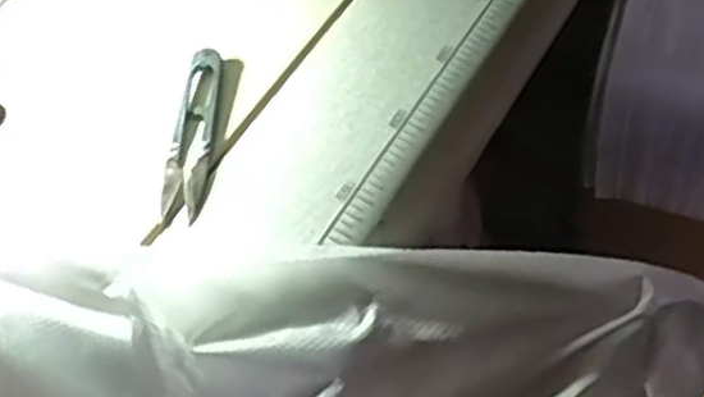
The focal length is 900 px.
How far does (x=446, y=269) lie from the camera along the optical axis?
0.444 metres

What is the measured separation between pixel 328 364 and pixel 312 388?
12mm

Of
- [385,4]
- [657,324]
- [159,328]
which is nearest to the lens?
[159,328]

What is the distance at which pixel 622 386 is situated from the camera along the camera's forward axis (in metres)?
0.466

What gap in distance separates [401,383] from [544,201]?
0.720 meters

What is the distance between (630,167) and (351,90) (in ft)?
1.391

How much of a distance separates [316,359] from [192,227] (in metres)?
0.100

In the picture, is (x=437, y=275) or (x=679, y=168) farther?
(x=679, y=168)

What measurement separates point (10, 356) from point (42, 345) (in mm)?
13

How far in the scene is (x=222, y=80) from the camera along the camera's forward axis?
0.509 metres

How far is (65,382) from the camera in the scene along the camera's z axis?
0.416 metres

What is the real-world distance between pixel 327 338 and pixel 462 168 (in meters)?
0.344

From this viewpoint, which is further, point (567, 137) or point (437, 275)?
point (567, 137)

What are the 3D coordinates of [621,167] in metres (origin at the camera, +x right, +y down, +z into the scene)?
(0.257, -0.029, 0.835)

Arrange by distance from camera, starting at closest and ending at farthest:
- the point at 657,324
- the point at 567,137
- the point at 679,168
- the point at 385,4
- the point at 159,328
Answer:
the point at 159,328 → the point at 657,324 → the point at 385,4 → the point at 679,168 → the point at 567,137

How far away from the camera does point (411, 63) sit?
508 mm

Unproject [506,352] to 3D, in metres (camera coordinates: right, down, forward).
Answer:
(0.076, 0.075, 0.441)

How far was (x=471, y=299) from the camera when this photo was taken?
1.463 ft

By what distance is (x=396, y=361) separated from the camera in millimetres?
419

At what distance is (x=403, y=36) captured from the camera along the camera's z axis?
0.516 meters

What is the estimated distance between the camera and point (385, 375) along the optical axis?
416 millimetres

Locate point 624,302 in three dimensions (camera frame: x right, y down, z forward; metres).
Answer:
(0.140, 0.054, 0.456)
